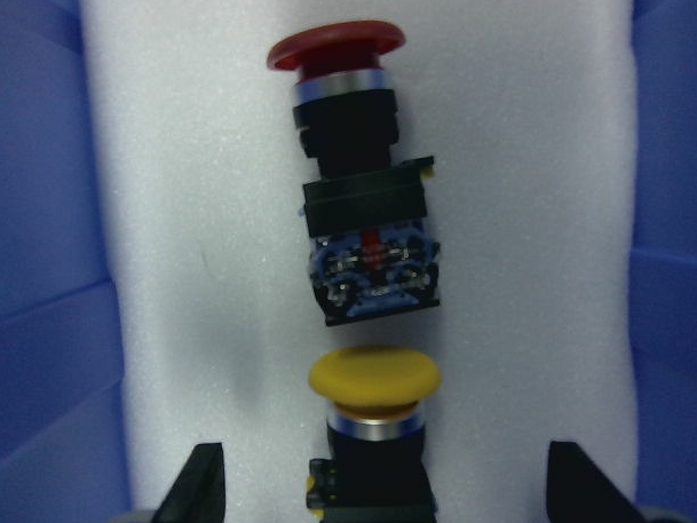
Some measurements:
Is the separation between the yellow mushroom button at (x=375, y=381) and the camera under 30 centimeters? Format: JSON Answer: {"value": true}
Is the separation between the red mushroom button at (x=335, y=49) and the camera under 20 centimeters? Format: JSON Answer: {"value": true}
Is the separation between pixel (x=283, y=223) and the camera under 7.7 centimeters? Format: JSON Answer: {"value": false}
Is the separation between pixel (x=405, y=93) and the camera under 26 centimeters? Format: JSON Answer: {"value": true}
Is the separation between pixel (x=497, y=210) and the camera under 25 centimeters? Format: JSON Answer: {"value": true}
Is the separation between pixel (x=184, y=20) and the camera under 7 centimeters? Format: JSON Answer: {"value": false}
